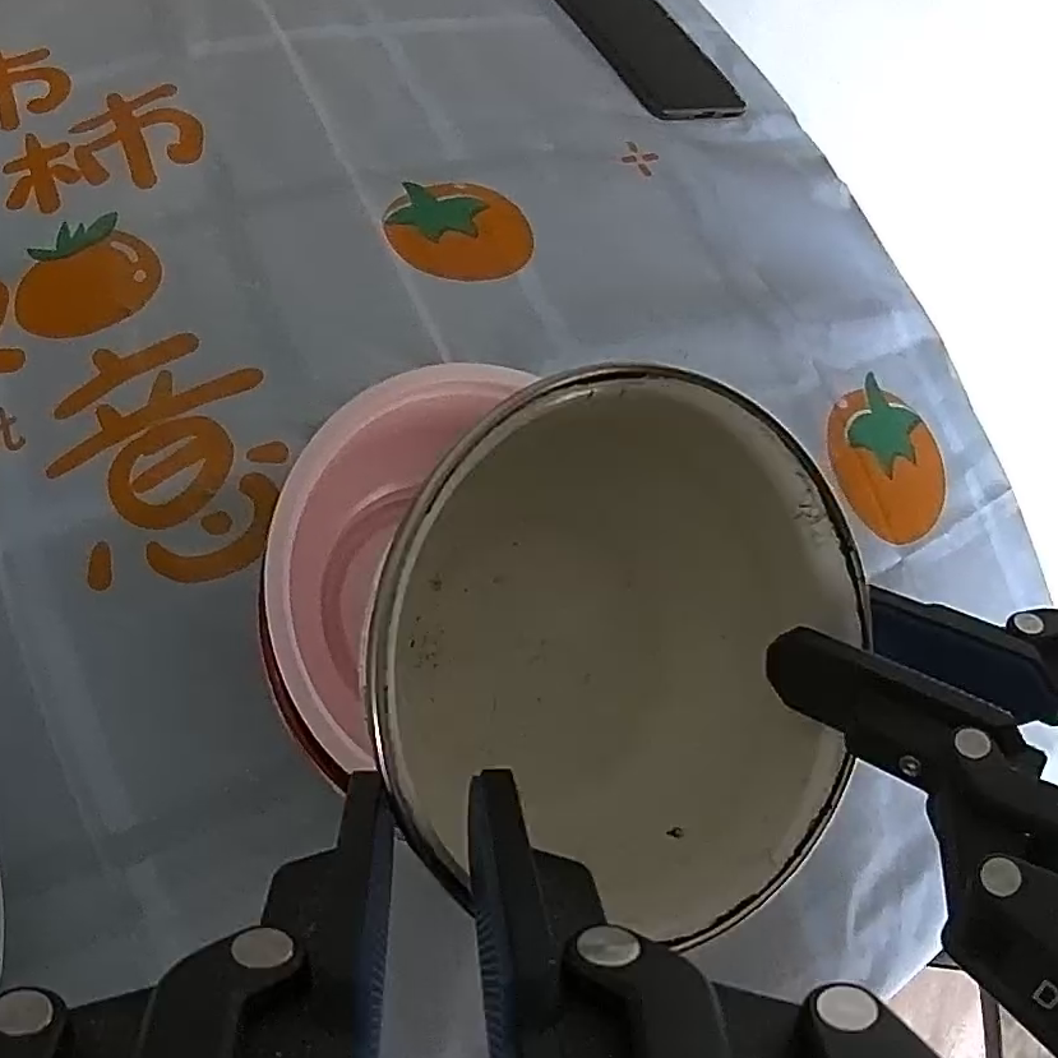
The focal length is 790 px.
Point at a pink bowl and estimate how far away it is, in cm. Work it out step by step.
Location: (374, 453)
Opposite edges: (293, 711), (436, 365)
Apparent size = √((436 − 293)² + (711 − 365)²) = 374 px
Actual size ≈ 9.2 cm
Depth = focal length × actual size ÷ apparent size = 790 × 9.2 ÷ 374 = 19.4 cm
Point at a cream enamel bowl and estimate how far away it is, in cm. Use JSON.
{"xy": [587, 591], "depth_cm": 16.8}
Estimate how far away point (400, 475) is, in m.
0.221
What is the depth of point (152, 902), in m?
0.216
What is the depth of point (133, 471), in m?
0.243
